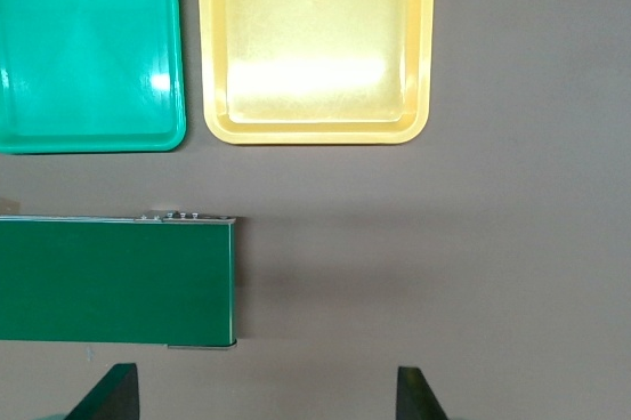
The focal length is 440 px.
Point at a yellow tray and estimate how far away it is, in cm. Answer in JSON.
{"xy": [316, 26], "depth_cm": 52.3}
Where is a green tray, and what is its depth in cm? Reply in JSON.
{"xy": [71, 21], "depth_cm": 52.9}
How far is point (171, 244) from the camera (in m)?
0.508
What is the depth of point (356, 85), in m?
0.535
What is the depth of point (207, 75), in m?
0.517
